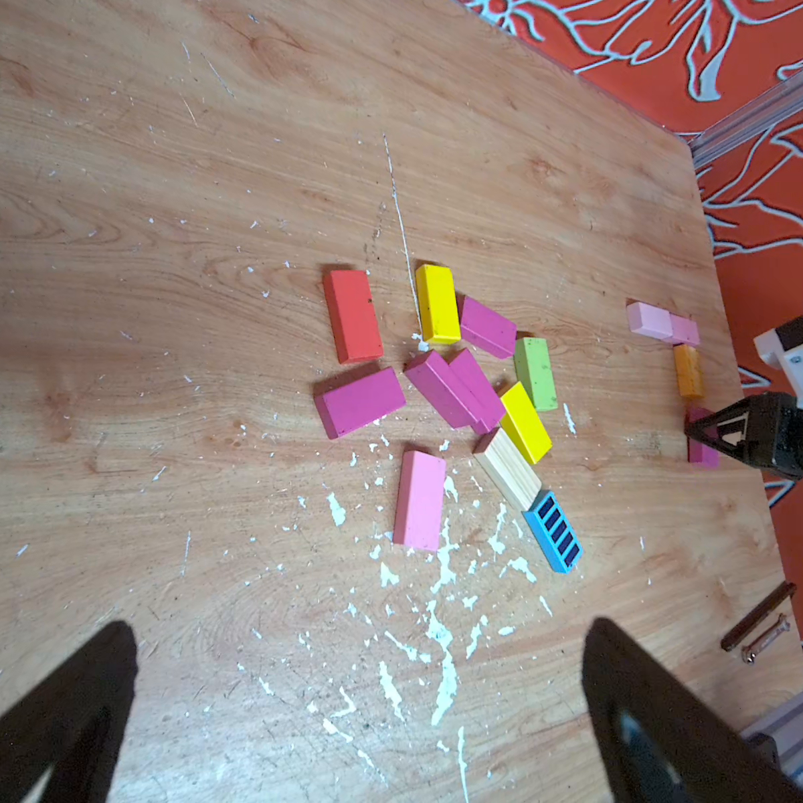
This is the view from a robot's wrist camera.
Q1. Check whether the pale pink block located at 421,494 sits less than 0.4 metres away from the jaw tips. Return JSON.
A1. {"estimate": true}

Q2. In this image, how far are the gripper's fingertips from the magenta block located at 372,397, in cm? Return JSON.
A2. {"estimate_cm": 21.3}

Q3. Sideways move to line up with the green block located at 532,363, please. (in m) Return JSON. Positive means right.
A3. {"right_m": 0.151}

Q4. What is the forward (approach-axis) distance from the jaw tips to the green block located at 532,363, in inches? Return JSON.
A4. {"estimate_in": 11.6}

